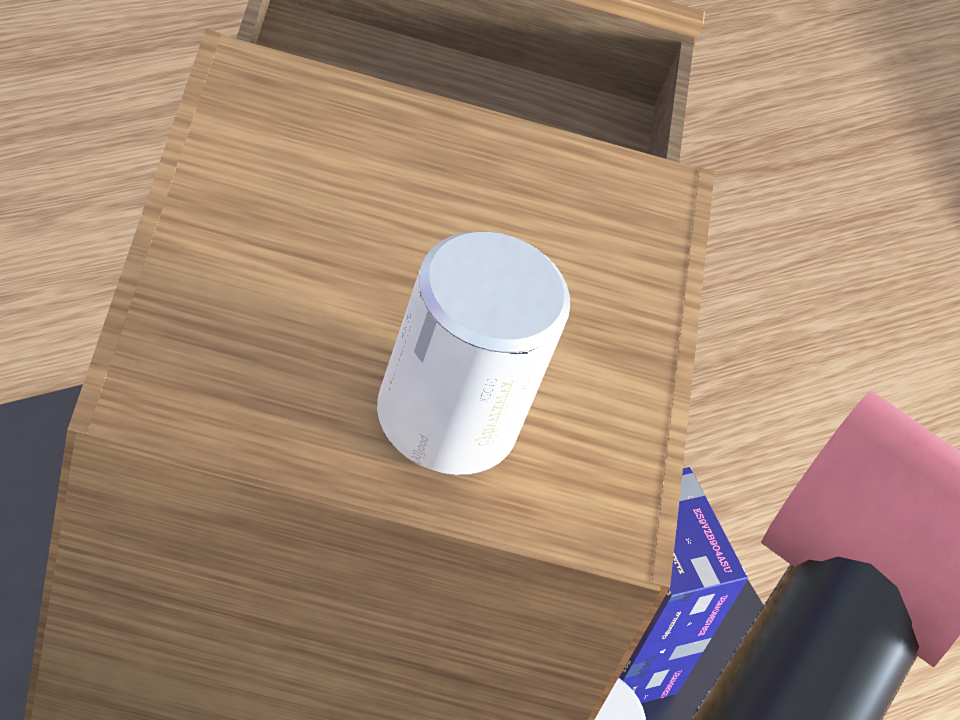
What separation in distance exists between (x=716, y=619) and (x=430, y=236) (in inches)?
16.88

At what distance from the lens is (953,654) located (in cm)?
259.9

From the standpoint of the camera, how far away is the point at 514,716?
46.76 inches

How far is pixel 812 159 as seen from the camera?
3075mm

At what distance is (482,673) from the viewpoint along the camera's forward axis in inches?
45.63

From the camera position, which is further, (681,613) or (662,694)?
(662,694)

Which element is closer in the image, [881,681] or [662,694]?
[881,681]

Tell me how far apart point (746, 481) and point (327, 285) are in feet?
5.263

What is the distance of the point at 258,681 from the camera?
1199 millimetres

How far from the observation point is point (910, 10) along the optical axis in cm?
333.4

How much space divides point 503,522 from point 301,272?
18.0cm

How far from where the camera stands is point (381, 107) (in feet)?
4.064

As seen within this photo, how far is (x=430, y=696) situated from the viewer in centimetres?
118.5

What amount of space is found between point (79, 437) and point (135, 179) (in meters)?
1.740

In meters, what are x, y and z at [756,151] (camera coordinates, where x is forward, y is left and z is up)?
(3.058, -0.390, 0.294)

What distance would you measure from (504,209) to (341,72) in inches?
5.08

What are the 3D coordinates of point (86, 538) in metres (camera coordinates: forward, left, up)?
(1.116, 0.203, -0.092)

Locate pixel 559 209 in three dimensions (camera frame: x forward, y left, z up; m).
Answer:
(1.222, -0.045, 0.085)

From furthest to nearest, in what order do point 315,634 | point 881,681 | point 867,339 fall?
point 867,339 > point 315,634 > point 881,681

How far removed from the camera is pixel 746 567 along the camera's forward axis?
260.6 centimetres

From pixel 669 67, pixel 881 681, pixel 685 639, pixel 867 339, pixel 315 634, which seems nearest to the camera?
pixel 881 681

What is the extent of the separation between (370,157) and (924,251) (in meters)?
1.925

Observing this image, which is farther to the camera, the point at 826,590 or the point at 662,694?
the point at 662,694
